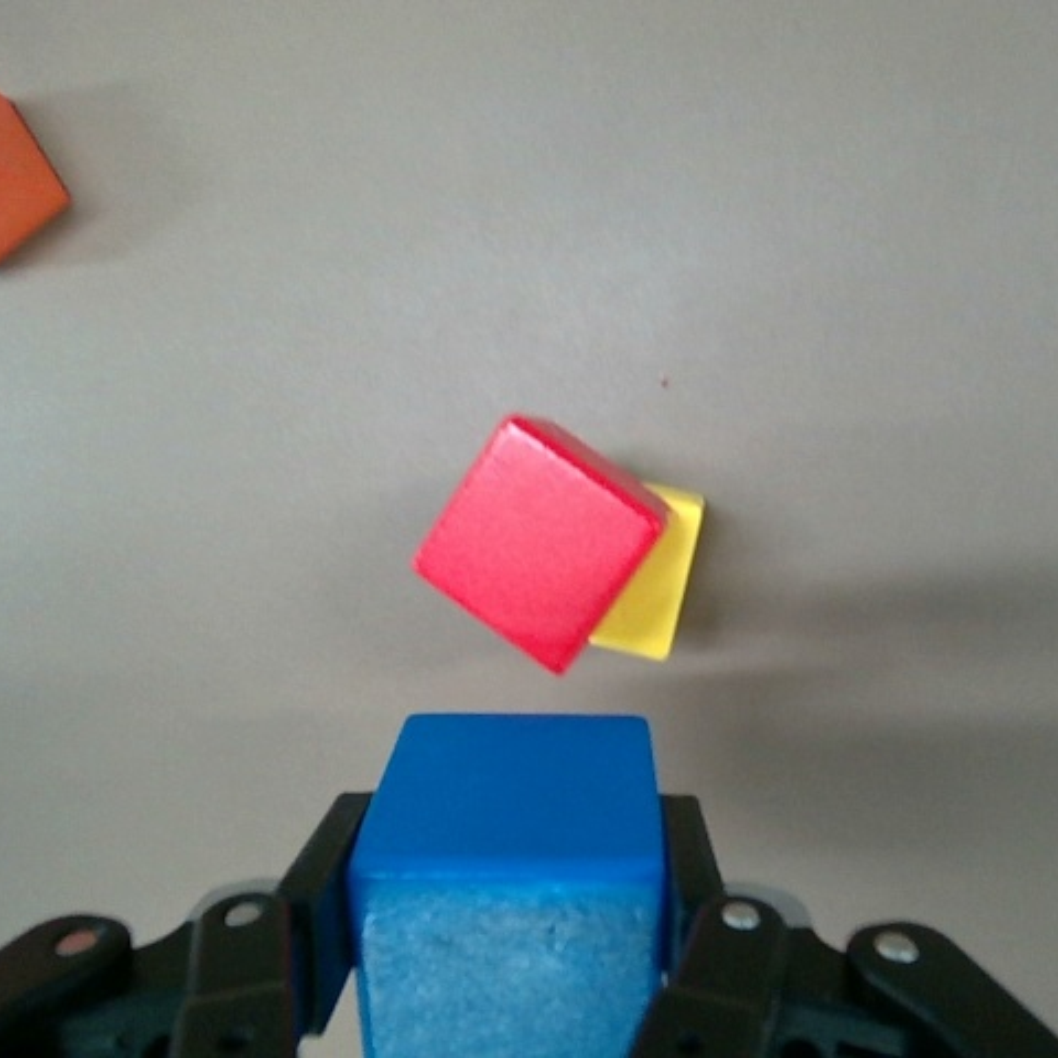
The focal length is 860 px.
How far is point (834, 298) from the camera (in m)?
0.289
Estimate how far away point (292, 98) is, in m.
0.313
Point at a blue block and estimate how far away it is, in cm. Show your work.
Position in the image: (503, 882)
Endpoints: (351, 886), (664, 886)
Span in the image = 664 - 351 = 313 px
Actual span ~ 4.6 cm
Depth = focal length * actual span / span in the image = 860 * 4.6 / 313 = 12.6 cm
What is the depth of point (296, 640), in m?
0.335
